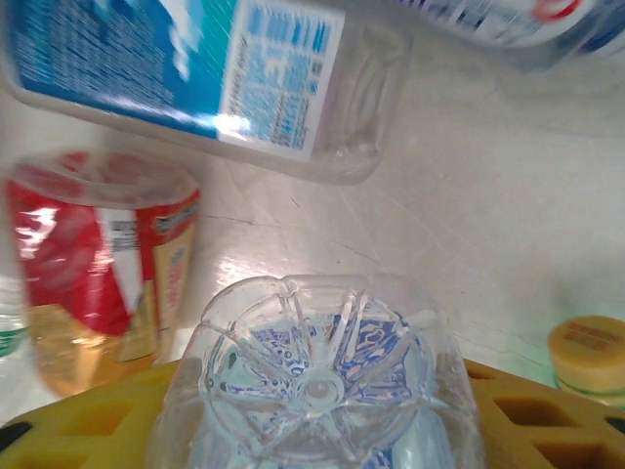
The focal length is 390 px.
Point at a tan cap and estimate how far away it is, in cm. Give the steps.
Position in the image: (587, 346)
Edge pixels: (586, 317), (586, 391)
Apparent size = 391 − 317 = 74 px
True size ≈ 2.9 cm
Distance from the camera = focal length × true size / apparent size = 390 × 2.9 / 74 = 15.3 cm
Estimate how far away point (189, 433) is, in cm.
6.1
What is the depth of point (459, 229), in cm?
16.5
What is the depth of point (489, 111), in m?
0.15
